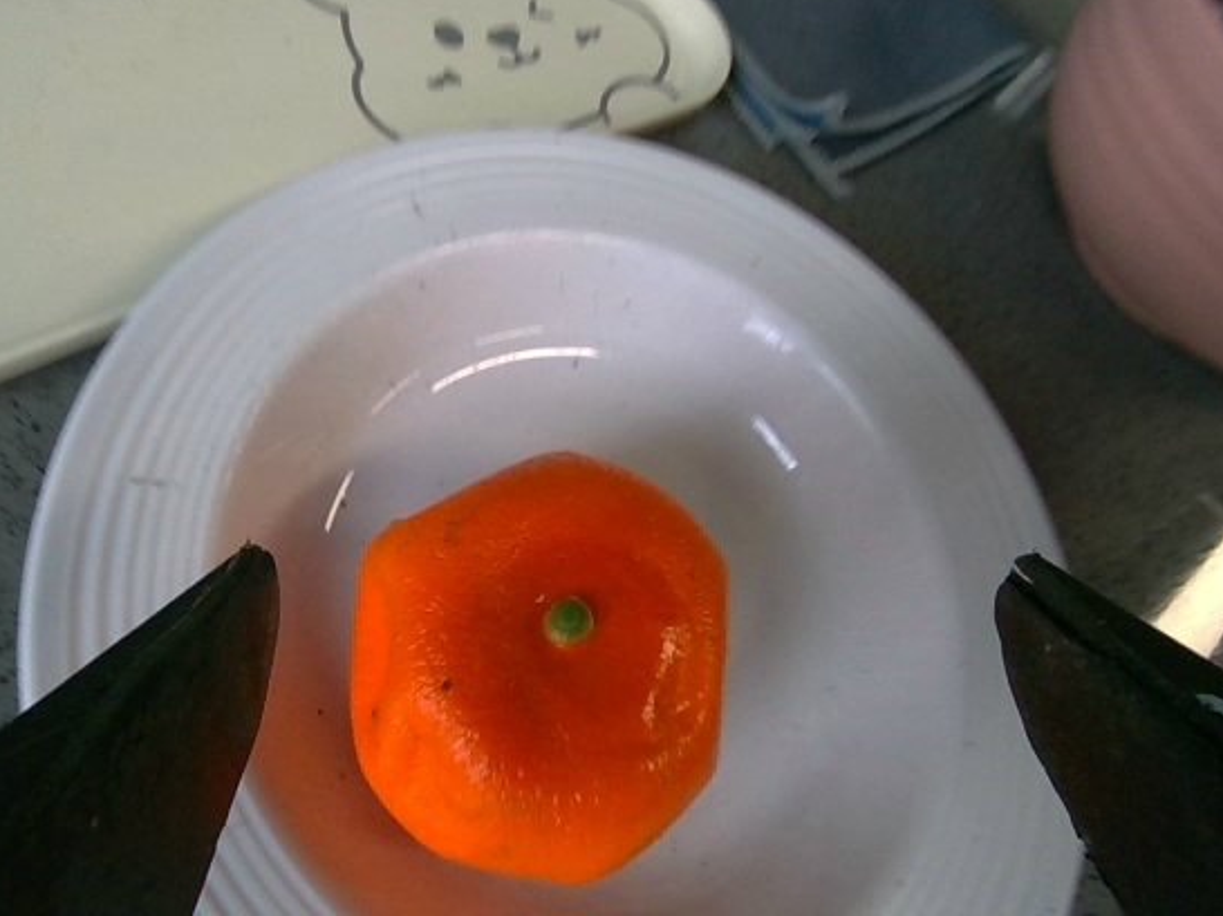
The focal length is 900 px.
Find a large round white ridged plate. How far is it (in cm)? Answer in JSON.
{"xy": [128, 491], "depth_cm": 15.8}
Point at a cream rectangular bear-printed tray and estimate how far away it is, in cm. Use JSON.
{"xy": [106, 66], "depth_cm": 23.7}
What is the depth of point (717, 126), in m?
0.292
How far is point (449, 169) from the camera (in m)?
0.209
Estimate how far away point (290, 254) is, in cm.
18.8
